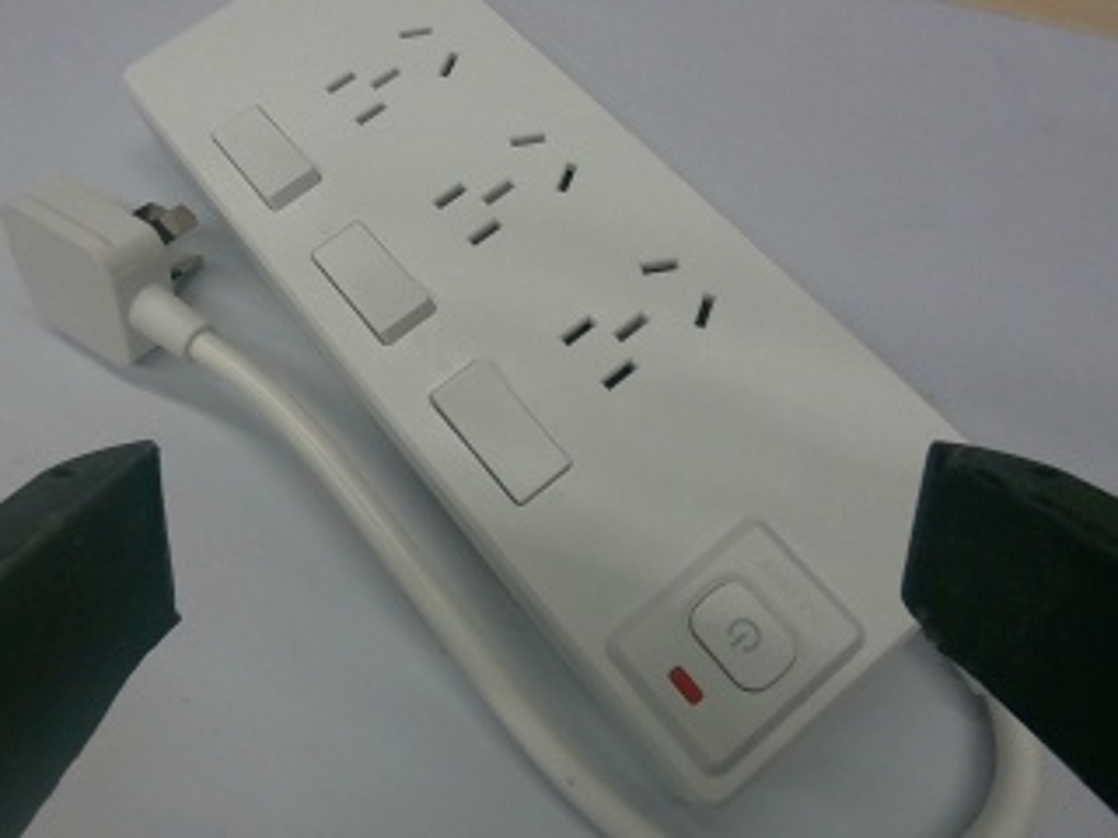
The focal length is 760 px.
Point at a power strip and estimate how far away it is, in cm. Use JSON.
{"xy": [662, 438], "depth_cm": 14.9}
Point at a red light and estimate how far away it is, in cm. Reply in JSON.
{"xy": [690, 689], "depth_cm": 13.1}
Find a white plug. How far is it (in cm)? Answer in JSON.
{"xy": [92, 256], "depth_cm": 15.9}
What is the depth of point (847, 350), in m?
0.153
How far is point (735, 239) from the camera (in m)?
0.163
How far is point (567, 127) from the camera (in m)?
0.176
